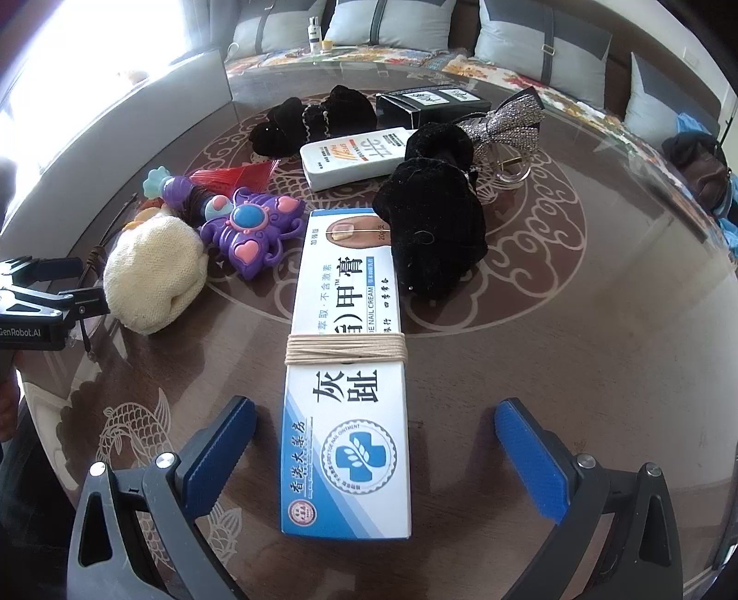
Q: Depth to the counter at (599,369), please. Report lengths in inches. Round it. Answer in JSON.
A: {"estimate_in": 5}
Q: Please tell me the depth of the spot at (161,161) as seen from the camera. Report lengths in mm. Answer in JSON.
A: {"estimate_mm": 228}
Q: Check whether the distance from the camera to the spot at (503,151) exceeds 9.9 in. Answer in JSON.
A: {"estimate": false}
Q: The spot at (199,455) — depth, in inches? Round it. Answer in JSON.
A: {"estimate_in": 3}
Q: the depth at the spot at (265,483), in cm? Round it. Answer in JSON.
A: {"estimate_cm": 10}
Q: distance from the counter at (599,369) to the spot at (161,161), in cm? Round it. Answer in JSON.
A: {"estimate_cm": 45}
